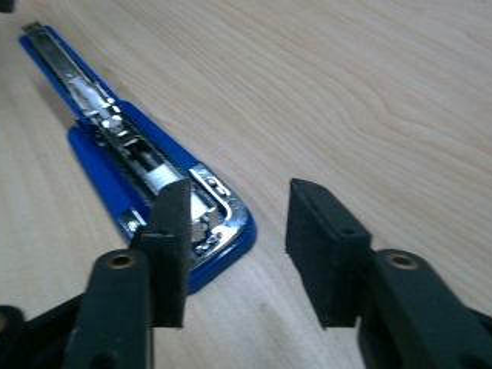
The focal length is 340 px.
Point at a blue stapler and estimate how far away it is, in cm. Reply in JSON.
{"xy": [134, 159], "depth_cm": 17.0}
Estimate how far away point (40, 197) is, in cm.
19.8
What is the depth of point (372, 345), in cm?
6.6
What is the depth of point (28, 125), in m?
0.24
